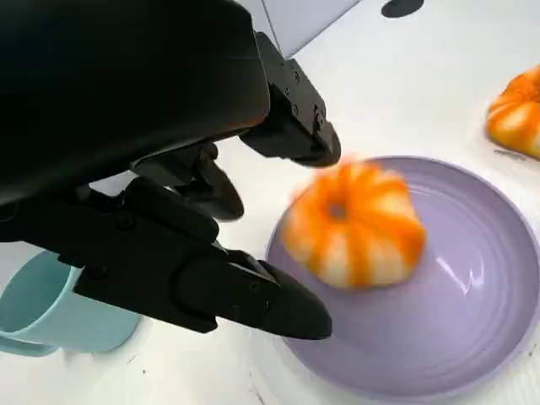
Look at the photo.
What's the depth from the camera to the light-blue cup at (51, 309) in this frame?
0.257 m.
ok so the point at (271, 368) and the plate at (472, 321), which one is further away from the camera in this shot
The point at (271, 368).
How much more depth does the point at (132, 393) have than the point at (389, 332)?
0.054 m.
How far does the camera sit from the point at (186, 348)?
0.302 m.
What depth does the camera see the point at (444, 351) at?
0.221 m.
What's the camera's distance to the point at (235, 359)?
0.280 m.
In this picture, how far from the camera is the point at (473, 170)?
0.290 m.
